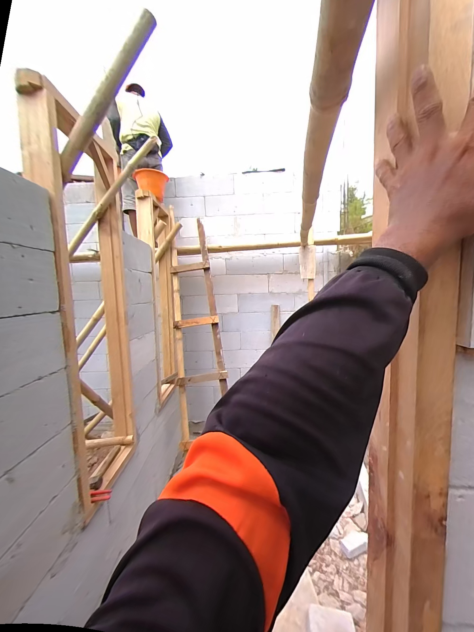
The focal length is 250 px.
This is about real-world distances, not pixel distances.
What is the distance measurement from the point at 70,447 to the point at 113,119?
6.790ft

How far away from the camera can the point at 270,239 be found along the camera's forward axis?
256.8 centimetres

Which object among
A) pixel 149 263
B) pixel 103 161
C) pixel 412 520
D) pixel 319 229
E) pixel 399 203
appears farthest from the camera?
pixel 319 229

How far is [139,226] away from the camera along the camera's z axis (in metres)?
1.680

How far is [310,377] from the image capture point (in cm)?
20.0

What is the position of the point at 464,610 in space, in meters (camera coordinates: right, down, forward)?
(0.299, 0.386, 0.330)

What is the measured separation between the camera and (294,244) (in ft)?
7.005

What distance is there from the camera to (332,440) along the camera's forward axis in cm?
20.3

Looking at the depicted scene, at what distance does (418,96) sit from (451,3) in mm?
86

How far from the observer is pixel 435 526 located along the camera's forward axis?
30.8 cm

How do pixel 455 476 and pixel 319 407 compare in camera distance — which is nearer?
pixel 319 407

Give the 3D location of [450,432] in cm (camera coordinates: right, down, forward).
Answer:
(25.0, 13.7, 29.5)

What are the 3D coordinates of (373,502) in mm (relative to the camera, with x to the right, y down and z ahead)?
(207, 284, 383)

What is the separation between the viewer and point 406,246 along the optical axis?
229 mm

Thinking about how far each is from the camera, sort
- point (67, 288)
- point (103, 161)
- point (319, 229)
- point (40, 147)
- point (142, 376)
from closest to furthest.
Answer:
point (40, 147) → point (67, 288) → point (103, 161) → point (142, 376) → point (319, 229)

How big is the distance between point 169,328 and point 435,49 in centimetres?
218.5

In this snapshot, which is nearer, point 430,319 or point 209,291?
point 430,319

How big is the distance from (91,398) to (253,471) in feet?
4.687

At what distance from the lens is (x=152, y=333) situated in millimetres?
1769

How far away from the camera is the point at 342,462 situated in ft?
0.677

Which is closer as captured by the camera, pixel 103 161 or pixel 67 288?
pixel 67 288

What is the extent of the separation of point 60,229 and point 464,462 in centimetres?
111.8

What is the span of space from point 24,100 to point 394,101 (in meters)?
0.999
